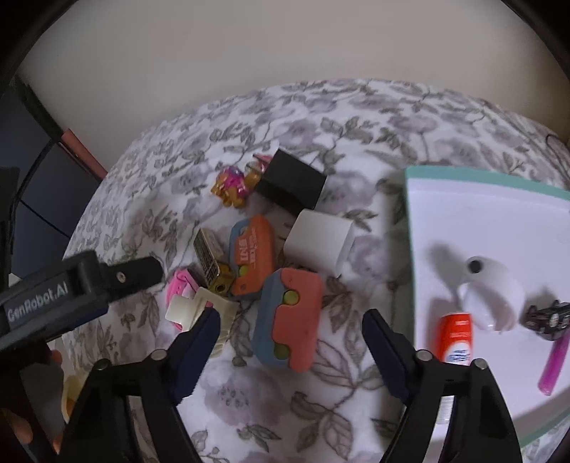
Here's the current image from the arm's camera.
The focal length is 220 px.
Question: In terms of depth, which comes first from the camera: the white cube adapter near (321, 246) or the orange tube near (455, 334)? Answer in a sentence.
Answer: The orange tube sits closer.

Question: In terms of depth, which comes first from the camera: the spot at (216, 199) or the orange-and-blue car-shaped eraser near (290, 320)? Answer in a sentence.
Answer: The orange-and-blue car-shaped eraser near (290, 320) sits closer.

Question: In terms of depth, which comes first from the camera: the spot at (366, 393) or the spot at (426, 89)? Answer in a sentence.
Answer: The spot at (366, 393) sits closer.

Question: In terms of depth, which comes first from the camera: the teal-rimmed white tray near (462, 173) or the spot at (119, 306)? Answer in a sentence.
Answer: The teal-rimmed white tray near (462, 173) sits closer.

Question: What depth would a depth sensor at the camera report for the spot at (457, 210)? Roughly is fine. Tell me briefly.
Answer: Maybe 15 centimetres.

Question: Guess how far the spot at (307, 351) is from the lens. Roughly is fine. Tell me briefly.
Answer: 13 centimetres.

